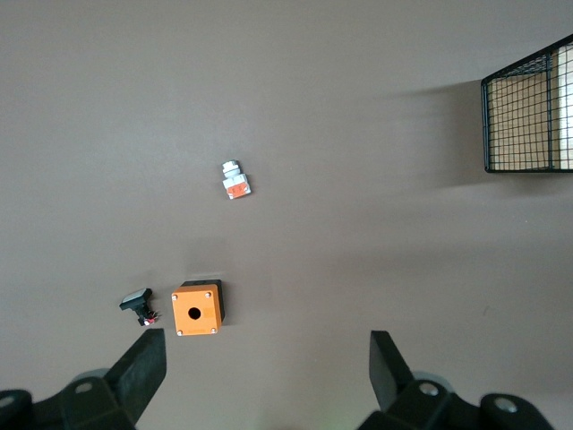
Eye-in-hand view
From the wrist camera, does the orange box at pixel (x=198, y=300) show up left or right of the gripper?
I'm going with left.
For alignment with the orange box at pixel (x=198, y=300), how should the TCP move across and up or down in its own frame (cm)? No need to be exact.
It's 14 cm left and 11 cm down.
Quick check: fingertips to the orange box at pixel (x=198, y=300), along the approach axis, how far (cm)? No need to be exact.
41 cm from the fingertips.
